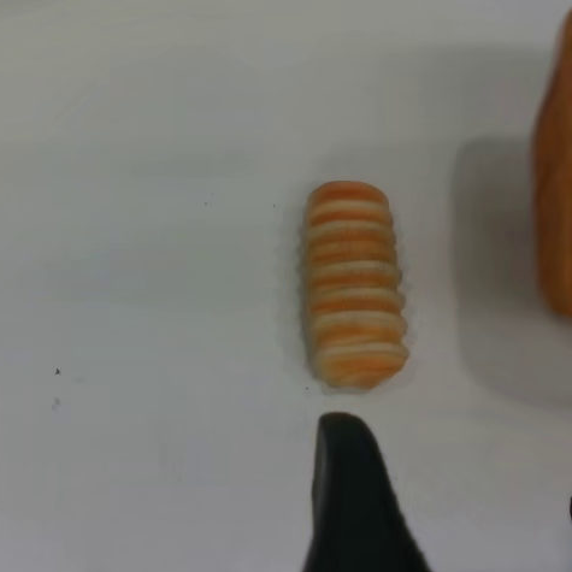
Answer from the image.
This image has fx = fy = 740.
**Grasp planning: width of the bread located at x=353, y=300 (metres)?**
0.060

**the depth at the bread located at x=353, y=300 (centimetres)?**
47.0

